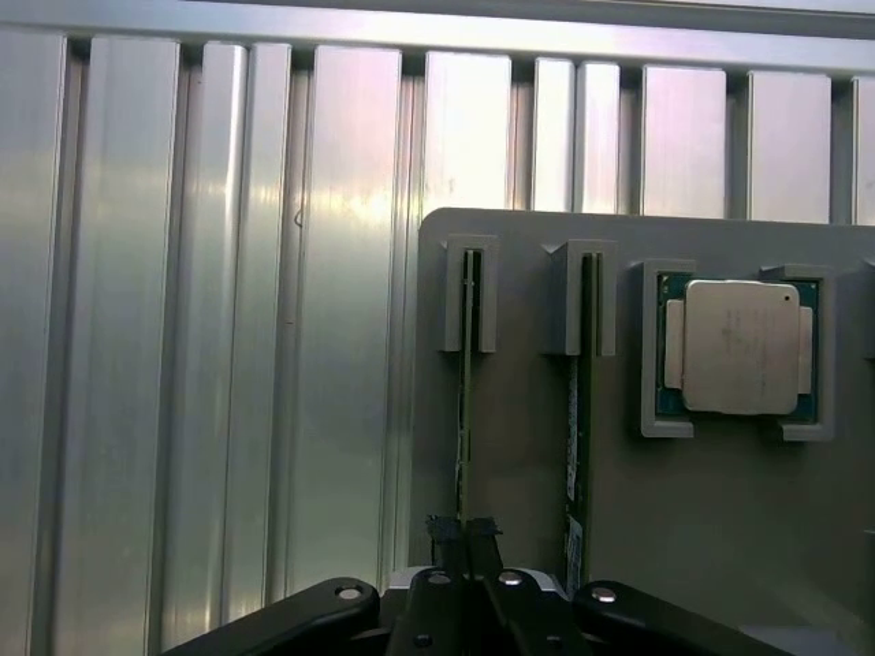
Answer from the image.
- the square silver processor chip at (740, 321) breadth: 38 millimetres.
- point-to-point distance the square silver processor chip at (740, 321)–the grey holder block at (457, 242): 95 millimetres.
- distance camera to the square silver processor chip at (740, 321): 172 millimetres.
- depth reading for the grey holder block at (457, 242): 163 millimetres.
